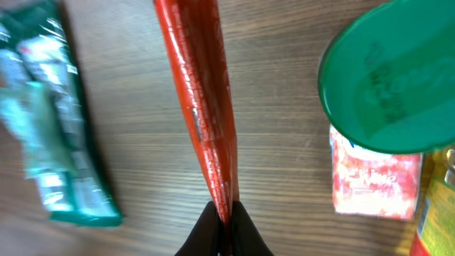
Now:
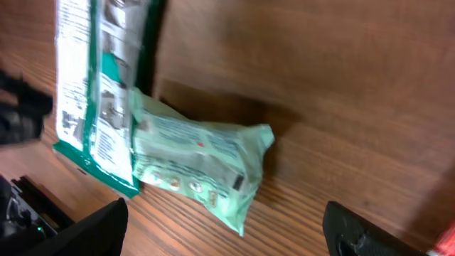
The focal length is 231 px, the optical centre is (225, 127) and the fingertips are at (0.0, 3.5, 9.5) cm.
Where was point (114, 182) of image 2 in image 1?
[103, 221]
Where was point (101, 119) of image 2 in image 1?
[76, 179]
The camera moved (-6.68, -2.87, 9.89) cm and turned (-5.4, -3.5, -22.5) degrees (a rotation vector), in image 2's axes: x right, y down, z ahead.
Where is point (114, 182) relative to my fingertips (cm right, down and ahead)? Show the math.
In image 1: (103, 221)
Lens distortion: small
Without the rotation = (103, 221) rotated by (5.4, 3.5, 22.5) degrees = (102, 147)
Disparity in y = 147 - 182 = -35 px
Pixels from centre = 147 - 127 = 20 px
Depth = (focal length · move down - pixels from centre · move ahead) / disparity = (231 · (-2.87) - 20 · 9.89) / (-35) = (-662.97 - 197.8) / (-35) = -860.77 / (-35) = 24.6 cm
Right of the camera = (x - centre x) · depth / focal length = (114 - 225) · 24.6 / 231 = -11.8 cm
Down from the camera = (y - centre y) · depth / focal length = (182 - 127) · 24.6 / 231 = 5.9 cm
Offset = (right, down, depth) - fingertips = (-11.8, 5.9, 24.6) - (0.0, 3.5, 9.5) = (-11.8, 2.4, 15.1) cm
Would the fingertips close on that exact spot? no
